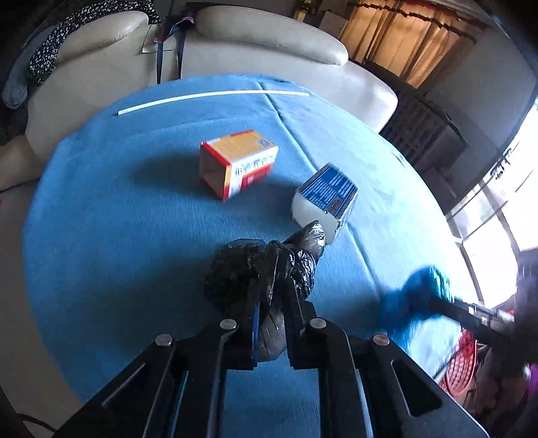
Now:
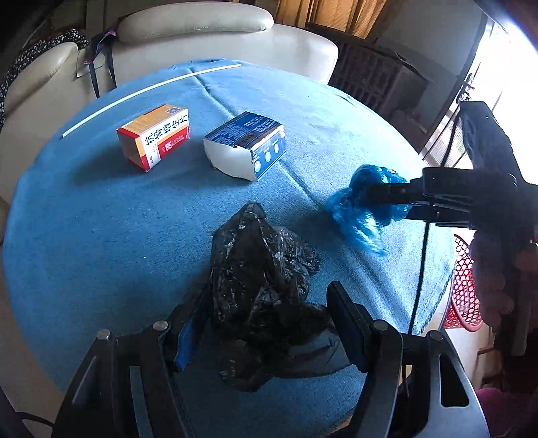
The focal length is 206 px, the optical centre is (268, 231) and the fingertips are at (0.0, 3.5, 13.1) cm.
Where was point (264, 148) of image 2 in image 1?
[345, 216]
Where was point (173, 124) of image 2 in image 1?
[262, 160]
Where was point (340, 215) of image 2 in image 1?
[395, 304]
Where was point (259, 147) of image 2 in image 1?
[343, 216]
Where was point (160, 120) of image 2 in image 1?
[251, 151]
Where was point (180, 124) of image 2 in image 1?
[268, 161]
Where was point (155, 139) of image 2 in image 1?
[243, 172]
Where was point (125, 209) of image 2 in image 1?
[197, 239]
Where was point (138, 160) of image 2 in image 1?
[218, 187]
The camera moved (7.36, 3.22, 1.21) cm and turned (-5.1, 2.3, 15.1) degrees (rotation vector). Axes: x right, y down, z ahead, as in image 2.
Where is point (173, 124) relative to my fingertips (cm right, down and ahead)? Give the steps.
In image 1: (262, 160)
Lens distortion: too large to triangulate
Depth ≈ 20.2 cm
Right of the camera ≈ -11.3 cm
Down from the camera ≈ -12.7 cm
From the fingertips = (right, down, depth) − fingertips = (-11.3, -12.7, 20.2) − (0.0, 3.5, 13.1) = (-11.3, -16.2, 7.1) cm
Between the fingers? no
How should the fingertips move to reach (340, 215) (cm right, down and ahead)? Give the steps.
In image 1: (395, 304)
Lens distortion: too large to triangulate
Depth ≈ 18.5 cm
Right of the camera ≈ 6.7 cm
Down from the camera ≈ -1.5 cm
From the fingertips = (right, down, depth) − fingertips = (6.7, -1.5, 18.5) − (0.0, 3.5, 13.1) = (6.7, -5.0, 5.4) cm
Between the fingers? no
